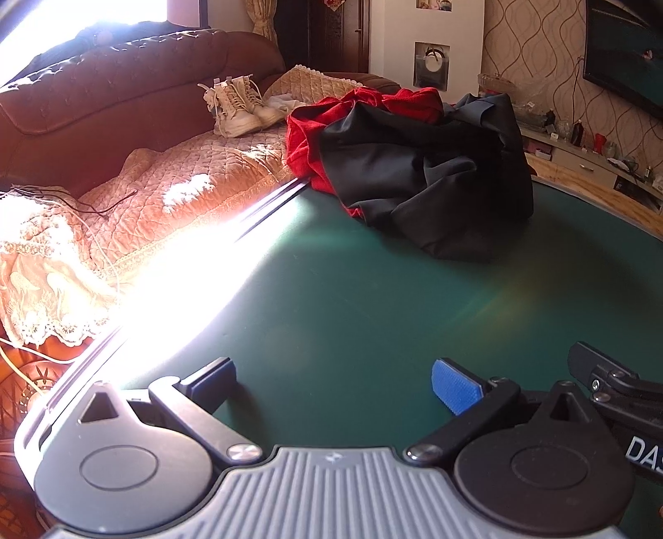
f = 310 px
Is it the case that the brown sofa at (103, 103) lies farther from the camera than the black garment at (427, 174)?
Yes

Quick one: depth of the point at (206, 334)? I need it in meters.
0.17 meters

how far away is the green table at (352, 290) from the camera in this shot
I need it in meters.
0.19 meters

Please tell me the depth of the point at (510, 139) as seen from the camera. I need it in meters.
0.17 meters

